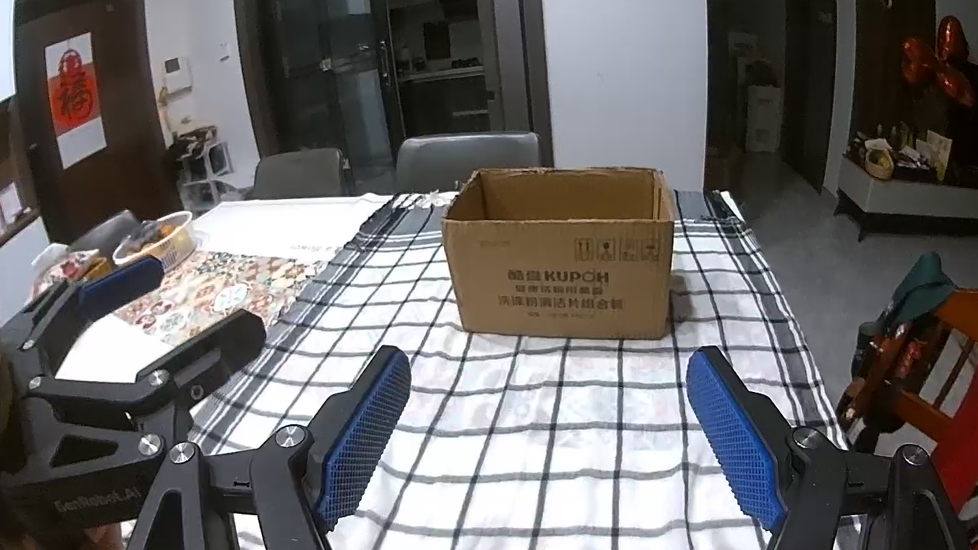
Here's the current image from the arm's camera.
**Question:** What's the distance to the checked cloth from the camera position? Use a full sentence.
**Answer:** The camera's distance to the checked cloth comes out to 293 millimeters.

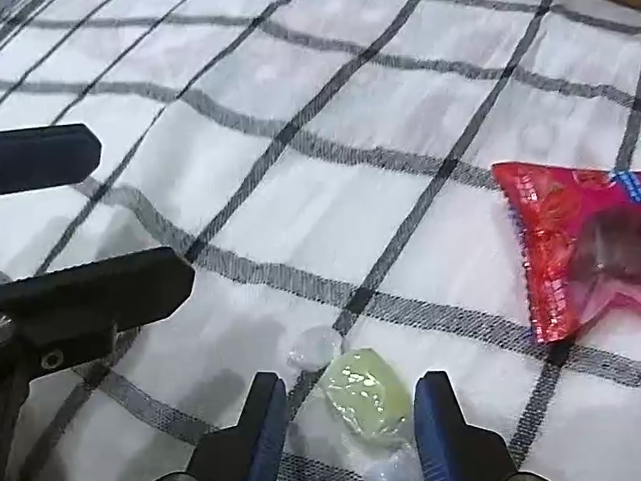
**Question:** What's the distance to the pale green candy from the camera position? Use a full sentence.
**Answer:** The camera's distance to the pale green candy comes out to 136 millimeters.

